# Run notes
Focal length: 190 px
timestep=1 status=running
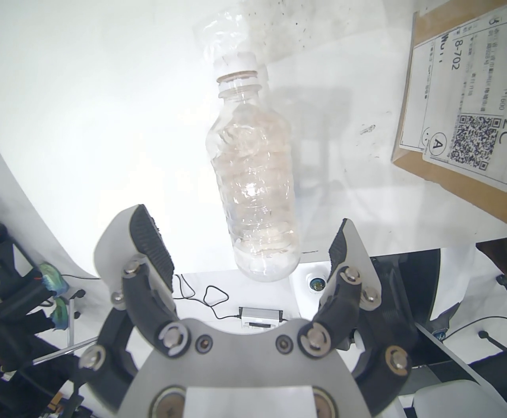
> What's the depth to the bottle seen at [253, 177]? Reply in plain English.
Somewhere near 14.2 centimetres.
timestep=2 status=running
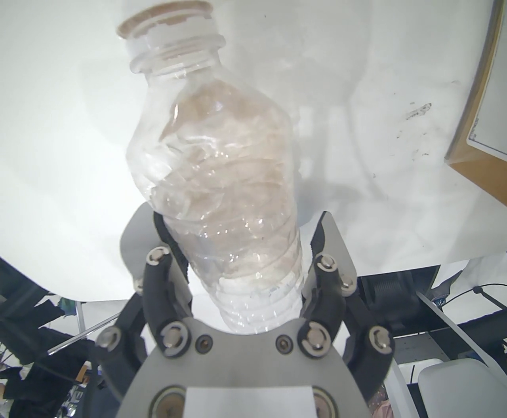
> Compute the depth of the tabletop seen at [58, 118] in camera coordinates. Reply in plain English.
Roughly 10.5 centimetres from the viewpoint.
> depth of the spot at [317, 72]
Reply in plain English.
Somewhere near 8.6 centimetres.
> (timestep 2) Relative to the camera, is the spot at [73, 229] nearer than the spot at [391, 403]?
Yep
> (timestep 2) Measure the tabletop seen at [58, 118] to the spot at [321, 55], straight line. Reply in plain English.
Just about 14.9 centimetres.
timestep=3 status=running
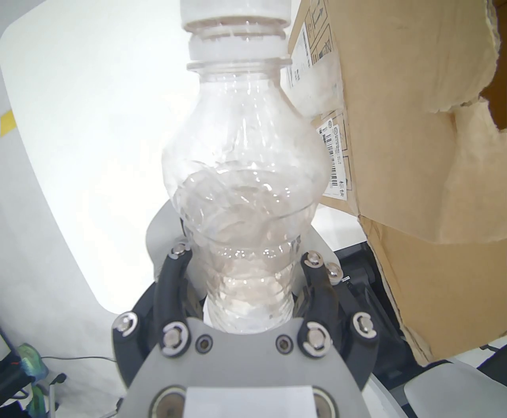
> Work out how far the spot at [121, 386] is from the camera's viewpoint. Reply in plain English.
116.4 centimetres.
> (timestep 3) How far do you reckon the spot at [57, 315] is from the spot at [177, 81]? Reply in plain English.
Roughly 150.8 centimetres.
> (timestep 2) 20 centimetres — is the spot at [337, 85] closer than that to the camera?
Yep
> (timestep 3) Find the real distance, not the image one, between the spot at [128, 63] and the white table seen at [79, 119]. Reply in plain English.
The distance is about 12.4 centimetres.
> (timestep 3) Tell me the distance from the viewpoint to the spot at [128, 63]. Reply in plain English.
About 28.7 centimetres.
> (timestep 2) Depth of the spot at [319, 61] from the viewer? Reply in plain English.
Close to 8.4 centimetres.
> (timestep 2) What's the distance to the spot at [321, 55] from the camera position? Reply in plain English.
Approximately 8.2 centimetres.
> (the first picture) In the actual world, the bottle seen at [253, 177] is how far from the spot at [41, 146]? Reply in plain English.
25.8 centimetres
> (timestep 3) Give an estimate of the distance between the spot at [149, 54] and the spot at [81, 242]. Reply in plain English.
That's roughly 35.1 centimetres.
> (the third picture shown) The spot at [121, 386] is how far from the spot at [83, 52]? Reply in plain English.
Close to 178.5 centimetres.
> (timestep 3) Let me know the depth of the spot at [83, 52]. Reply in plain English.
Roughly 28.0 centimetres from the viewpoint.
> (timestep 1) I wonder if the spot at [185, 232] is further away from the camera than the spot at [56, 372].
Nope
